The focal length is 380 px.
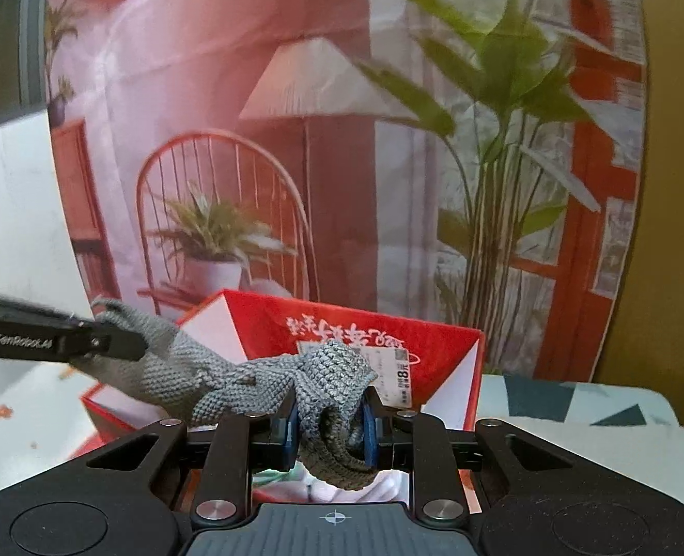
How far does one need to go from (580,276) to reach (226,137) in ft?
1.92

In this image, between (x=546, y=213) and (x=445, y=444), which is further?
(x=546, y=213)

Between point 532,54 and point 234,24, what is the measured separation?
1.430 feet

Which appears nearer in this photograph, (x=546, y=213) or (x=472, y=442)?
(x=472, y=442)

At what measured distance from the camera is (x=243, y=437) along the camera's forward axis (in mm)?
80

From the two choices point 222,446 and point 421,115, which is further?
point 421,115

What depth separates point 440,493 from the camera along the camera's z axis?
0.06 m

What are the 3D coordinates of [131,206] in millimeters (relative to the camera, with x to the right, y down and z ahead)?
(-441, -157, 728)

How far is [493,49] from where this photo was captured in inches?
16.12

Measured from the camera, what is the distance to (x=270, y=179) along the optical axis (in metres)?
0.60

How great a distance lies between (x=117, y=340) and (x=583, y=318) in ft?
1.90

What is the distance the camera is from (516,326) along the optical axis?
1.795 ft

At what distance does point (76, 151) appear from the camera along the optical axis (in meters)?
0.72

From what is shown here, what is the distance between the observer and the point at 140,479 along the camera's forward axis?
0.189 feet

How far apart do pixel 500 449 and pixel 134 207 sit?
2.706 ft

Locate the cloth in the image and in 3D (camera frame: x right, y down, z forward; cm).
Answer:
[333, 374], at (-0.3, 3.2, 12.9)

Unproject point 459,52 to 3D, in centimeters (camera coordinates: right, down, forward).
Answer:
(15.3, -29.5, 42.7)

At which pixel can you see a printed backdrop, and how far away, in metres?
(256, 162), 0.594 metres

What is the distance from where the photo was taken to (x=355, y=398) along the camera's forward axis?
122 millimetres
